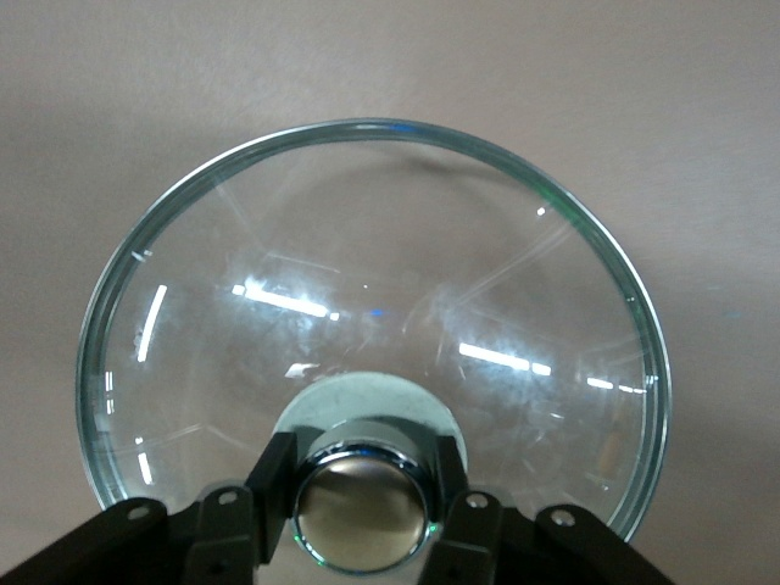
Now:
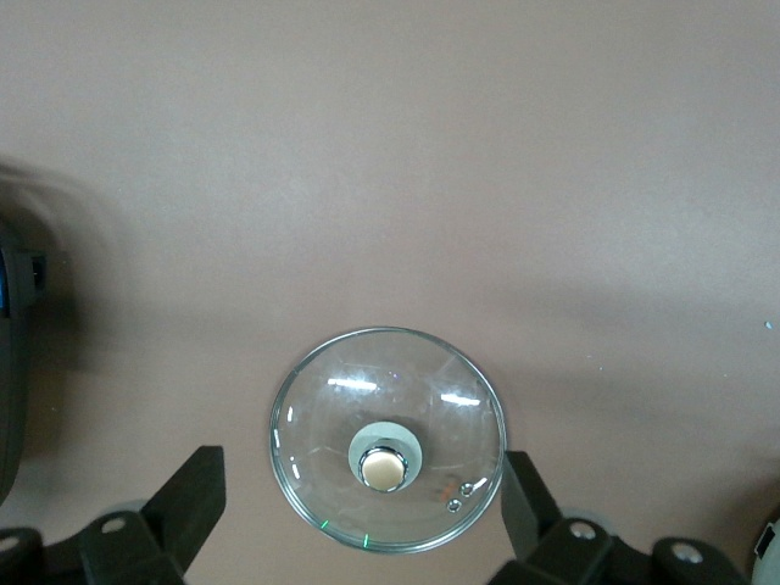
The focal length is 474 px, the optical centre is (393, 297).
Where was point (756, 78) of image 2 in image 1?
out of view
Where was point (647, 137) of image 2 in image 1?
out of view
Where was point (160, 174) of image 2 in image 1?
out of view
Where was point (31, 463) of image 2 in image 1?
out of view
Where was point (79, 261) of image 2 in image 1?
out of view
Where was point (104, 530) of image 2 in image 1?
on the gripper
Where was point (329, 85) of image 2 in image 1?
out of view
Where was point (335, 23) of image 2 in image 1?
out of view
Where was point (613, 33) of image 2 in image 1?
out of view
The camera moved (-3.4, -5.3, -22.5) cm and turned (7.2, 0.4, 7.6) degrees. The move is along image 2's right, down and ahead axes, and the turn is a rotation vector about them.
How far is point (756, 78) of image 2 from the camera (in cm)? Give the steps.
Match in image 1: out of view, so can't triangulate
Estimated depth: about 42.3 cm
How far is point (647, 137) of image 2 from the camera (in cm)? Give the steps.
Match in image 1: out of view, so can't triangulate
Estimated depth: about 43.4 cm
